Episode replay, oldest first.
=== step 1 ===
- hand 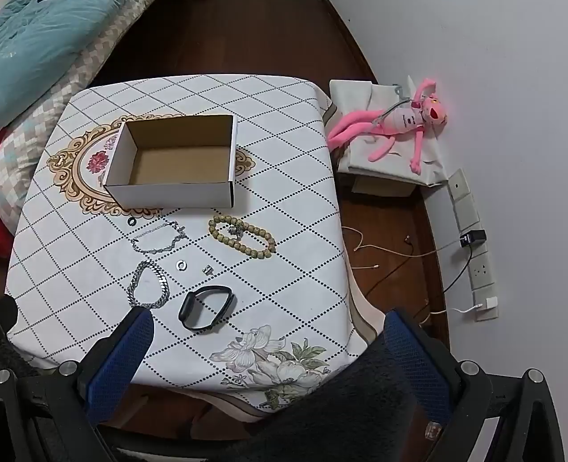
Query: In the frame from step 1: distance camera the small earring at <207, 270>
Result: 0.352 m
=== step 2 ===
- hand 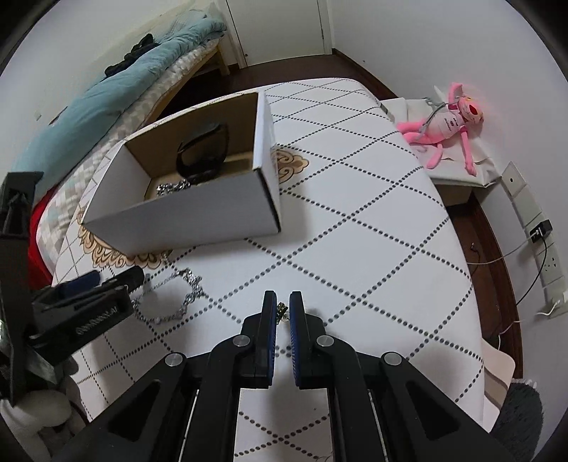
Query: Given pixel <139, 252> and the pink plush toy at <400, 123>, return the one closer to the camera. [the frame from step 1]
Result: pixel <139, 252>
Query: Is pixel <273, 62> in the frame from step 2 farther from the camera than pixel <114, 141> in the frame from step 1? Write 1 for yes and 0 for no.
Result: 1
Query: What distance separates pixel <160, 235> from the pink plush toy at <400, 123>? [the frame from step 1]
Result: 0.782 m
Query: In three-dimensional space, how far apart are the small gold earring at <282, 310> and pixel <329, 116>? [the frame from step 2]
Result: 0.238 m
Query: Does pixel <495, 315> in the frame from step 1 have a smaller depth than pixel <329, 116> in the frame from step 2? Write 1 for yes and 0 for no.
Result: 0
